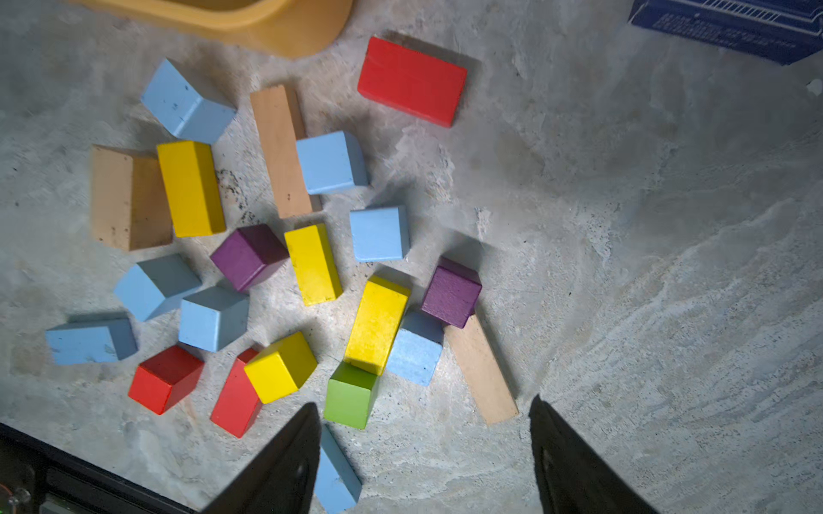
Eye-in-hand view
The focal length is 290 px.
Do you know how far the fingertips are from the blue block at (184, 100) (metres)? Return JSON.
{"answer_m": 0.206}
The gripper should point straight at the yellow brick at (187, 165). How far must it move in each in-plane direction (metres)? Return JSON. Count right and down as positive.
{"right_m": -0.156, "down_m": -0.051}
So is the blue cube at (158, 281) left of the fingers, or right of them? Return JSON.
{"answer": "left"}
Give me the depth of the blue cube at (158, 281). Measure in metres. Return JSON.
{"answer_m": 0.197}
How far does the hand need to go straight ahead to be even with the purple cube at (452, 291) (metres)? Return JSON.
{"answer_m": 0.083}
